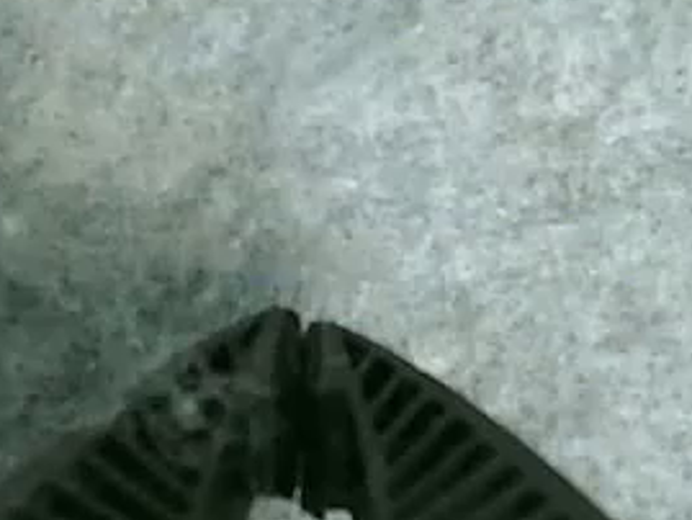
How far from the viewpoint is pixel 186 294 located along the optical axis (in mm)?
139

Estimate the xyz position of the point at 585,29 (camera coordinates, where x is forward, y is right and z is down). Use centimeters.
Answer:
(13.7, 2.9, -2.8)

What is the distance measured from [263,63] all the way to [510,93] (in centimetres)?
3.0

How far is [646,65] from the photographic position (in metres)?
0.137

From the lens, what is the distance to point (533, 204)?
13.7cm

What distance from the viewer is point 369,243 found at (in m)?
0.138

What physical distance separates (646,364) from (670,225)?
0.65 inches

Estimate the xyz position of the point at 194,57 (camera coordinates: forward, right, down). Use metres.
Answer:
(0.139, -0.018, -0.024)

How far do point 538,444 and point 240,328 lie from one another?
3.9 cm

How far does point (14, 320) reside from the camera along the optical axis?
0.456 feet

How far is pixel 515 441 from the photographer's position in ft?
0.343

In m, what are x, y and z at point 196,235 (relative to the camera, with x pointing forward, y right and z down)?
(0.139, -0.018, -0.003)

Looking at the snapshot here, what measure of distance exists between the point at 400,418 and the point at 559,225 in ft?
0.126

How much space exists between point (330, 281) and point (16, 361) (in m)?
0.038

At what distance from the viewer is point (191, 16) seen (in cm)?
13.9

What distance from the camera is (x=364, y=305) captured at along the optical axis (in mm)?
138

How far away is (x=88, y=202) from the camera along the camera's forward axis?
0.139 meters

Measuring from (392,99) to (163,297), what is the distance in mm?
36
